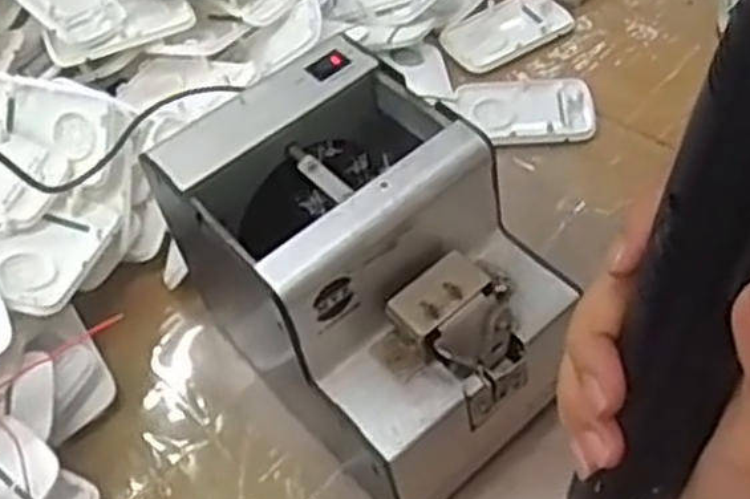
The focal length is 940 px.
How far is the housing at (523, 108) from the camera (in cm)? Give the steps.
Opposite edges: (451, 108), (594, 102)
True span ≈ 9.8 cm
Span in the image = sqrt((594 - 451)^2 + (108 - 102)^2) = 143 px
Distance from the camera = focal length * true span / span in the image = 940 * 9.8 / 143 = 64.4 cm
